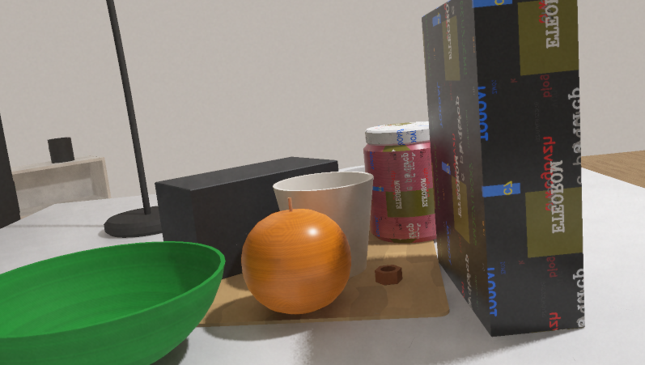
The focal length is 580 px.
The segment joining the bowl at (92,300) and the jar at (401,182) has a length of 0.292 m.
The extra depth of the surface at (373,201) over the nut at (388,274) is 0.121 m.
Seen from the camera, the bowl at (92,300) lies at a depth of 0.440 m.
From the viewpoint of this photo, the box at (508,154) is 0.345 m away.
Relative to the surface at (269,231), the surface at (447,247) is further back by 0.066 m.
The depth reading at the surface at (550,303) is 0.361 m.
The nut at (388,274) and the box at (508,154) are 0.161 m apart.
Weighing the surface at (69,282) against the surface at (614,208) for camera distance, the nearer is the surface at (69,282).
